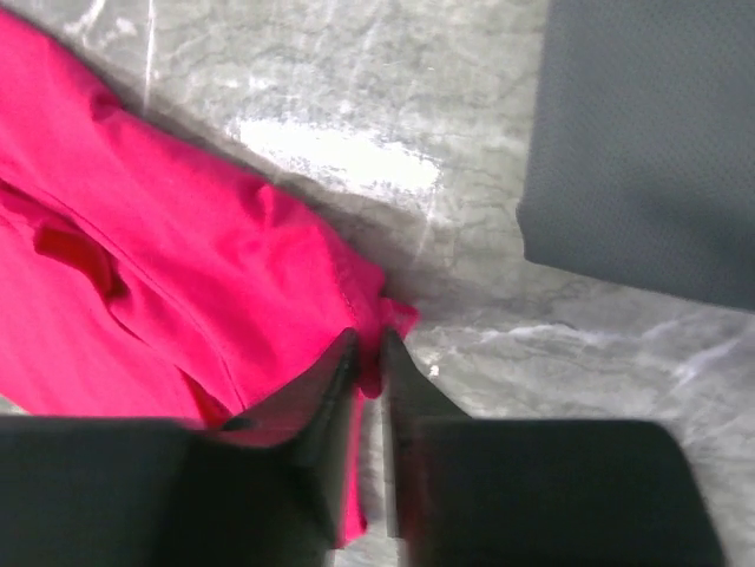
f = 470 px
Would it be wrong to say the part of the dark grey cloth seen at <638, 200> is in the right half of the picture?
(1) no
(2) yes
1
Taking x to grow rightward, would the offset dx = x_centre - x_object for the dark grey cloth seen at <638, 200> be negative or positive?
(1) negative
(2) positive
1
